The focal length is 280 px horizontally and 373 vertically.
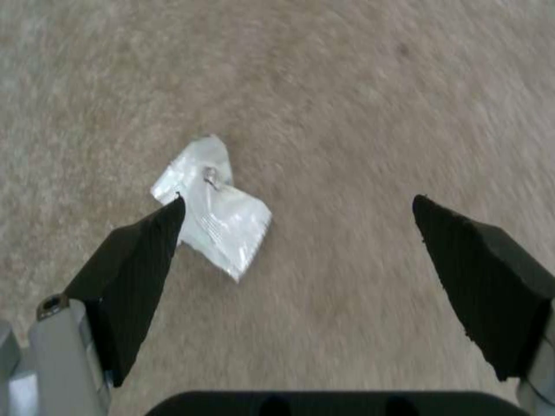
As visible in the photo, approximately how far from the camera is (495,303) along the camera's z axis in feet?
0.269

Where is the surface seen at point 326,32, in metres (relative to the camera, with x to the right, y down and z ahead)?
(0.040, -0.107, 0.228)

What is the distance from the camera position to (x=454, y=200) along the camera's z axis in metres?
0.213

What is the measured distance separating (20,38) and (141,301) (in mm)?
259

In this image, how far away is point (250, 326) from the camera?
0.207 m

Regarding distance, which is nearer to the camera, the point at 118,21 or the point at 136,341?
the point at 136,341

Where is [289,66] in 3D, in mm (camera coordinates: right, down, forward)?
(10, -85, 226)

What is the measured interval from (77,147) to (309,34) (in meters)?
0.198

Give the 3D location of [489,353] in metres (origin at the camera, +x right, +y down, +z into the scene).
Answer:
(0.065, 0.033, 0.084)

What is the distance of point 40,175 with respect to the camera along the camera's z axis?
22.1 cm

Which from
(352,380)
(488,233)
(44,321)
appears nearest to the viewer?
(44,321)

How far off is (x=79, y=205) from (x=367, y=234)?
22.3cm

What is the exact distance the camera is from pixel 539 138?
0.707ft

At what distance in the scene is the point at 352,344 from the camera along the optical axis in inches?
8.07

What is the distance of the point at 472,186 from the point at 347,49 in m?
0.125

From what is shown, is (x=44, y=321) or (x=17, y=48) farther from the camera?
(x=17, y=48)

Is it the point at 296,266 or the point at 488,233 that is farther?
the point at 296,266

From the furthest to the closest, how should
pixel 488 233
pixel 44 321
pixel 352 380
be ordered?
1. pixel 352 380
2. pixel 488 233
3. pixel 44 321

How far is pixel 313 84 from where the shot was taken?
0.736 feet

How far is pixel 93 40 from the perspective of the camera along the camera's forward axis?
0.233 m

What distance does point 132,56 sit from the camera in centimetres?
23.1

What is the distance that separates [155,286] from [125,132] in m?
0.163

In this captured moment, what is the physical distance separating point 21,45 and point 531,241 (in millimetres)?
423
